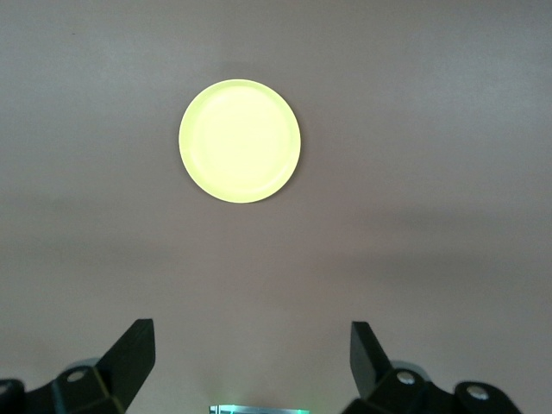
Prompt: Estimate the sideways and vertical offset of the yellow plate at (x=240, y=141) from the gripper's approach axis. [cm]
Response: Left: 4.4 cm / up: 12.2 cm

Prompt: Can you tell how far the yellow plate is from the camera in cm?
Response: 51.2 cm

